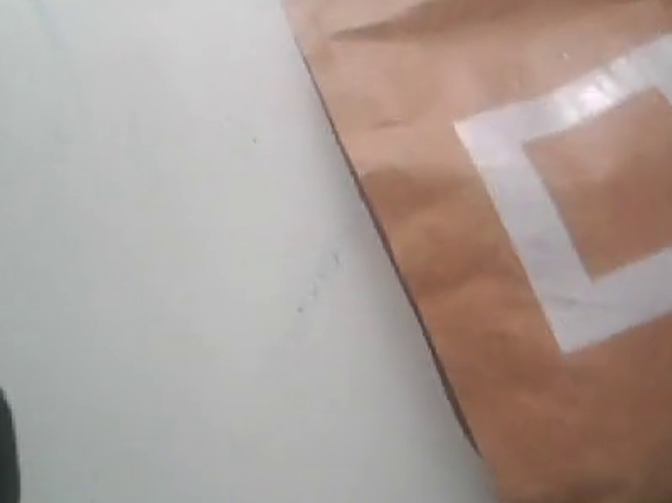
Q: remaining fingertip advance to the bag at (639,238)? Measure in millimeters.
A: 91 mm
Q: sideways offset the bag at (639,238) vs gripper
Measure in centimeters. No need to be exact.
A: Right: 7 cm
